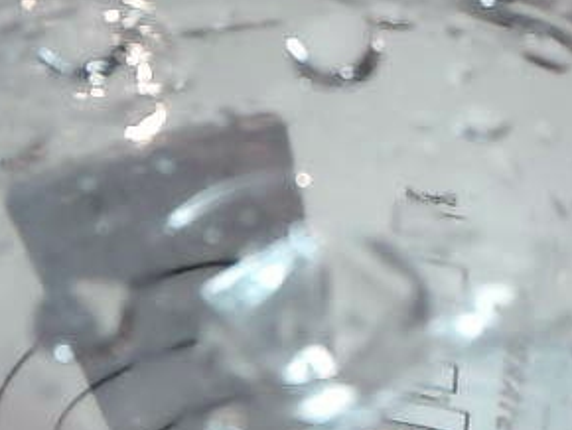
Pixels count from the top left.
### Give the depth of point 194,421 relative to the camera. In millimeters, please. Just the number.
182

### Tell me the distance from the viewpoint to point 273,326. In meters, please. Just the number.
0.196

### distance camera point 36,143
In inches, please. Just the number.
9.8

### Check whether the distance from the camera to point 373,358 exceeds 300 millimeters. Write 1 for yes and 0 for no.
0

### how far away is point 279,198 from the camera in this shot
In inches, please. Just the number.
8.9

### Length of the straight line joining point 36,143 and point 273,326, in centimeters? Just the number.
9.3

